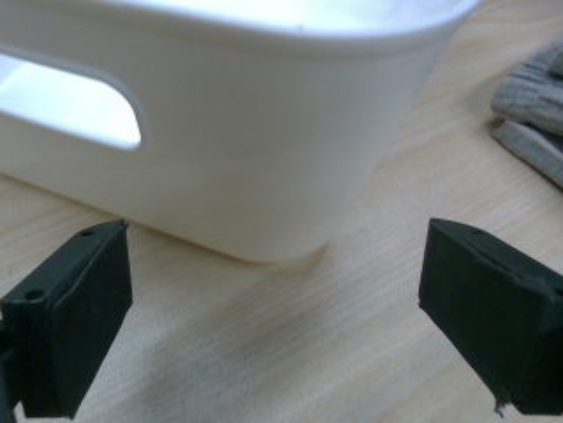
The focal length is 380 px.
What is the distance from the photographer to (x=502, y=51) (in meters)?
0.249

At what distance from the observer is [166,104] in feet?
0.271

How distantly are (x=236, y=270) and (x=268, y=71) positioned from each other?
87mm

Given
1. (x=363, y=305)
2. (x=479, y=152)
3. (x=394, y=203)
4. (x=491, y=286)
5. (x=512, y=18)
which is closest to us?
(x=491, y=286)

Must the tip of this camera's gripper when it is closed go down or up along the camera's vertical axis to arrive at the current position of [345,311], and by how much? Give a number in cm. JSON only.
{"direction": "down", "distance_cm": 2.7}

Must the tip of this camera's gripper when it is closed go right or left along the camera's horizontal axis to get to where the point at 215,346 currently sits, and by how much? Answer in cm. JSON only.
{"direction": "left", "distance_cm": 2.1}

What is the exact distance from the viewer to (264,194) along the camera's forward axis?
102 millimetres

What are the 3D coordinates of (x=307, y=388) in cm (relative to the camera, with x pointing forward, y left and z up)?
(12.1, -0.8, -5.5)

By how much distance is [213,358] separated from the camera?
0.122m

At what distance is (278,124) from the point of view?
80 millimetres

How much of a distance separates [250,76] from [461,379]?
0.385 ft

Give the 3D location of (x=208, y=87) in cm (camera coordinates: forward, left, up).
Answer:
(7.5, 1.5, 2.5)

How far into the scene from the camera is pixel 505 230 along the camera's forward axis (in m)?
0.167

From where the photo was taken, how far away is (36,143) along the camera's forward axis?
4.58 inches

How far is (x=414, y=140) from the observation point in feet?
0.633

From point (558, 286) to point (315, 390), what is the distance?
3.02 inches

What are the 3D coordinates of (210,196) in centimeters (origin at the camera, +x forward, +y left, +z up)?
(10.9, 2.1, 0.4)

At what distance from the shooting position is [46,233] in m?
0.139

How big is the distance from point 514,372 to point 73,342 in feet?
0.259

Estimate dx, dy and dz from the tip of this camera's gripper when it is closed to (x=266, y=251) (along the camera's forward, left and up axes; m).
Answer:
(0.019, 0.004, -0.006)

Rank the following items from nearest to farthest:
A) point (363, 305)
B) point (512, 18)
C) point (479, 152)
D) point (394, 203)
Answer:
point (363, 305)
point (394, 203)
point (479, 152)
point (512, 18)

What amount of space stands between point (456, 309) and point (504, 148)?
0.459 feet

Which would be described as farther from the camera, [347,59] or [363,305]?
[363,305]

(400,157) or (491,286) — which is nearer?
(491,286)

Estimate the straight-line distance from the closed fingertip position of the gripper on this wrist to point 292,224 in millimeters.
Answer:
7

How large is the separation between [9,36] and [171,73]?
0.040 metres

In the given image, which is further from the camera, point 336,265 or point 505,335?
point 336,265
